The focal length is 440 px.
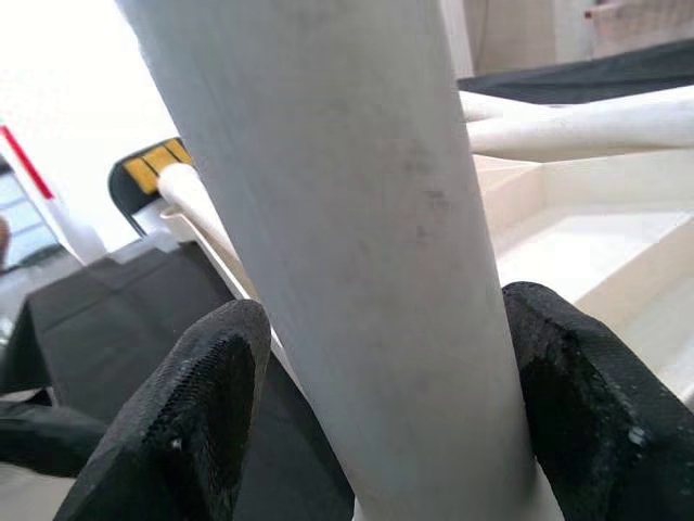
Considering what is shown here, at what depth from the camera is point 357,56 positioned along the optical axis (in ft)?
0.169

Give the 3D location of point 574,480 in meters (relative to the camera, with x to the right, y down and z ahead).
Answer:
(0.035, 0.035, 0.068)

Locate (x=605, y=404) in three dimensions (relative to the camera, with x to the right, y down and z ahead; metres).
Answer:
(0.036, 0.021, 0.061)

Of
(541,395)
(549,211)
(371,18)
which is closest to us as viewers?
(371,18)

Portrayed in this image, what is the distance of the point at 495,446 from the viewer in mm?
69

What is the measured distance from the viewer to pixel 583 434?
6.5cm

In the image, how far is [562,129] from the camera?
1.183 ft

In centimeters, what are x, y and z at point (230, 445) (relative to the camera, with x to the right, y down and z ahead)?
(-1.9, 3.1, 7.2)

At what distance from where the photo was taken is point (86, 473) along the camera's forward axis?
0.188ft

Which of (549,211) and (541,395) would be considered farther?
(549,211)

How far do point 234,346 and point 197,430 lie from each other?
1.8 cm

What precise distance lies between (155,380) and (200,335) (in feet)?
0.039

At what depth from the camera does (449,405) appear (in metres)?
0.065

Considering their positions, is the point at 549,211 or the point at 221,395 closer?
the point at 221,395

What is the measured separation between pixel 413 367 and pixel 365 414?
0.012 meters

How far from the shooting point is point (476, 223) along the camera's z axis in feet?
0.204

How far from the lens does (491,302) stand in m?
0.065

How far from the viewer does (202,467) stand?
0.205 ft

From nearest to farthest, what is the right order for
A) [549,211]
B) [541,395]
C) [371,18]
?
[371,18], [541,395], [549,211]

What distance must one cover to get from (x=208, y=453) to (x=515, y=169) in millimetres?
330

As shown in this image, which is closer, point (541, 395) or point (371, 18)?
point (371, 18)

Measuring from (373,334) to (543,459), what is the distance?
1.63 inches
